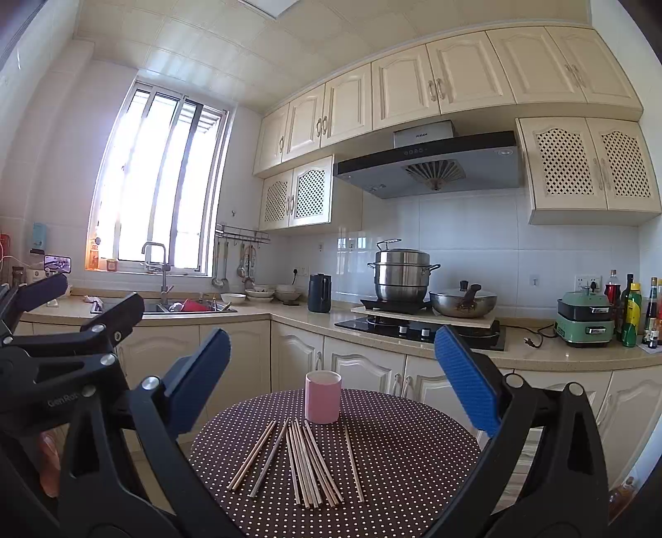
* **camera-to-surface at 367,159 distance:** 3.7 ft
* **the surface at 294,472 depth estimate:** 1.0 ft
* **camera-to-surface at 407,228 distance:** 5.0 ft
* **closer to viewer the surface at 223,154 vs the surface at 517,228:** the surface at 517,228
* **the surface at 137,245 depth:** 4.4 ft
